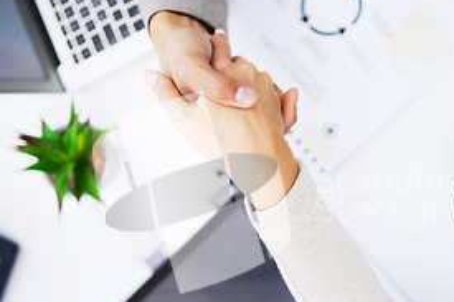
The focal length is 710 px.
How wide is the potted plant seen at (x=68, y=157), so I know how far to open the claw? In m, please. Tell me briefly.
0.116 m or so.
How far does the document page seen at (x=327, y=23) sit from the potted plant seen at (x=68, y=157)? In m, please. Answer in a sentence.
I'd say 0.347 m.
